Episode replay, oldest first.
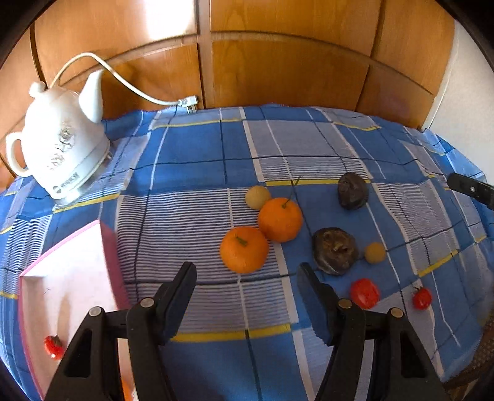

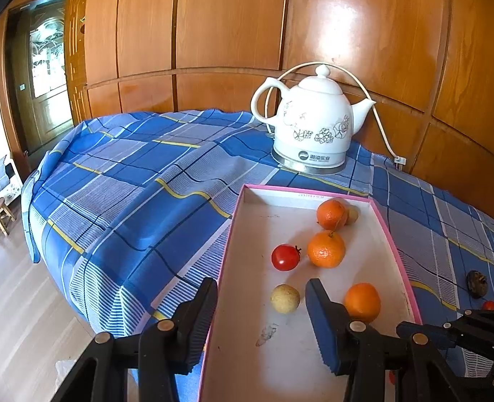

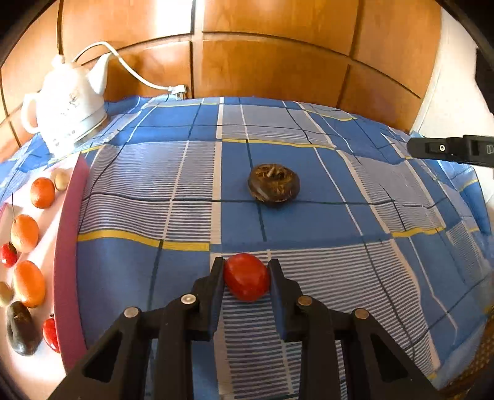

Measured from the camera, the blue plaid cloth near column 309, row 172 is 21 centimeters away.
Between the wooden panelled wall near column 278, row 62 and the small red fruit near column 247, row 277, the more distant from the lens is the wooden panelled wall.
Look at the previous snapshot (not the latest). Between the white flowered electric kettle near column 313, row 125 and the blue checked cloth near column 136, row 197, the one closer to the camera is the blue checked cloth.
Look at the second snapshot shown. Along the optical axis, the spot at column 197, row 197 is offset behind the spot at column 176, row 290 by 9 centimeters.
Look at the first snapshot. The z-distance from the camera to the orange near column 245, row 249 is 14 centimeters.
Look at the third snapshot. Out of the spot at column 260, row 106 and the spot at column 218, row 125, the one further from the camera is the spot at column 260, row 106.
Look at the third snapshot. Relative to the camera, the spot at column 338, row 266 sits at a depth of 13 centimeters.
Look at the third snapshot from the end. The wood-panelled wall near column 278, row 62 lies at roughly 28 centimeters from the camera.
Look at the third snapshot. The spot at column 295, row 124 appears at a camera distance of 29 centimeters.
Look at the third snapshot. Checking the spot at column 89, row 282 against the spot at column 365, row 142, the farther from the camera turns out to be the spot at column 365, row 142.
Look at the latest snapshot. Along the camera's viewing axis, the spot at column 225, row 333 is 9 centimeters out.
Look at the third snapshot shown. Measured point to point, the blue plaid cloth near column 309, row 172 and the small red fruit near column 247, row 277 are 15 centimeters apart.
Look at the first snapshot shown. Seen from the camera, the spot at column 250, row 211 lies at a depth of 20 centimeters.
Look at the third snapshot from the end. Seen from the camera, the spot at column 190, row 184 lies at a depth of 21 centimeters.
